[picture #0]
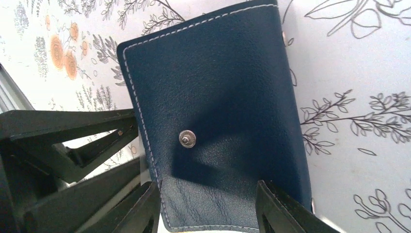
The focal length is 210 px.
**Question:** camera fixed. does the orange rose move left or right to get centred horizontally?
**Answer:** right

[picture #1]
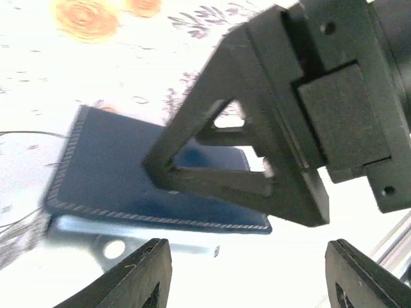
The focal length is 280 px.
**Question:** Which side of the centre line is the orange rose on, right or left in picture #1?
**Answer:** left

